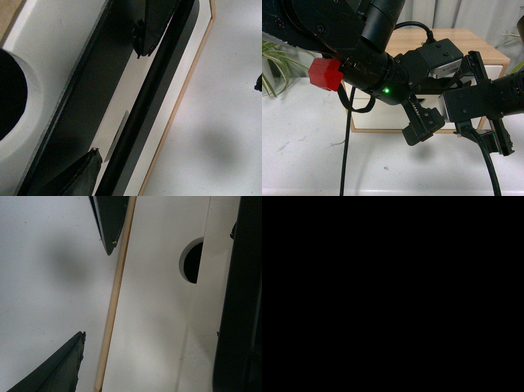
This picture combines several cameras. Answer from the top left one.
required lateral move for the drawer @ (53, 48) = left
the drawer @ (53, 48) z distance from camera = 3.0 in
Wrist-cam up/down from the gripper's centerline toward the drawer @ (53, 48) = up
